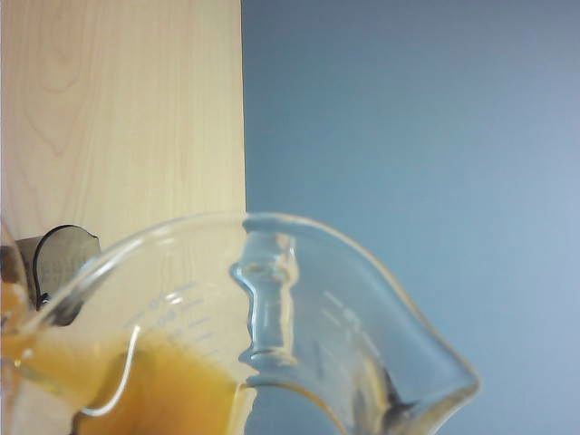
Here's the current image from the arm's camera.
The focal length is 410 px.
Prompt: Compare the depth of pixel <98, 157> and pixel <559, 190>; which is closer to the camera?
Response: pixel <98, 157>

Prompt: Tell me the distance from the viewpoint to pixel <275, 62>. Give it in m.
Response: 0.776

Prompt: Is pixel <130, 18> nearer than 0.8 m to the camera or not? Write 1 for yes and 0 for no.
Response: 1

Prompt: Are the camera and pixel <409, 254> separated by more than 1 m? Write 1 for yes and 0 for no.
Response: 0

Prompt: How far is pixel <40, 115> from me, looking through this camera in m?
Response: 0.346

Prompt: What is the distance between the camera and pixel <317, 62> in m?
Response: 0.746

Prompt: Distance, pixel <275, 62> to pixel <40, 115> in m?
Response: 0.508

